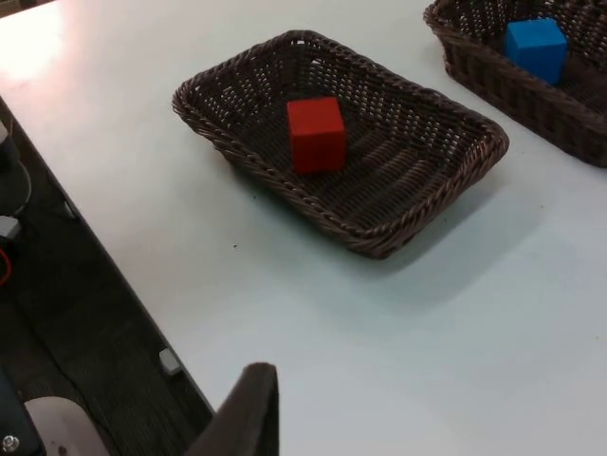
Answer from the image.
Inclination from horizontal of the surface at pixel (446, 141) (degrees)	72 degrees
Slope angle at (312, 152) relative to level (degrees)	87 degrees
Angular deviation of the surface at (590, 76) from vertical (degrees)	89 degrees
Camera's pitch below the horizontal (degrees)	46 degrees
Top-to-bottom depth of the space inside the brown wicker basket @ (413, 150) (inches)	2.2 inches
